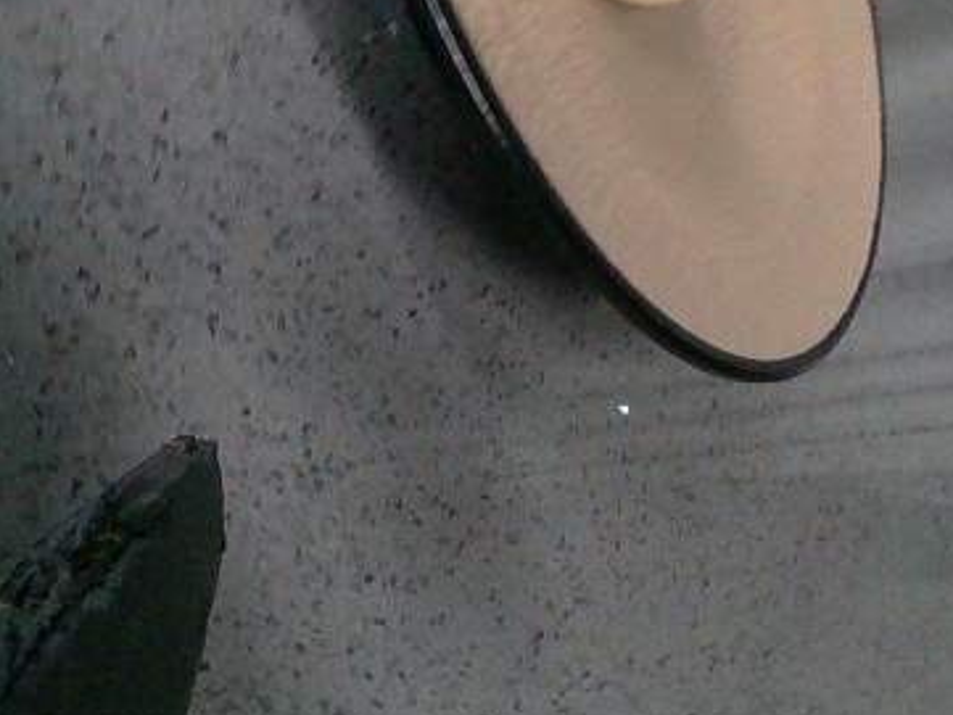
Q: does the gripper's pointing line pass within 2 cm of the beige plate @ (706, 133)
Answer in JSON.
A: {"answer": false}
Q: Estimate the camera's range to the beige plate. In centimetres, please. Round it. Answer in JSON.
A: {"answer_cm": 28}
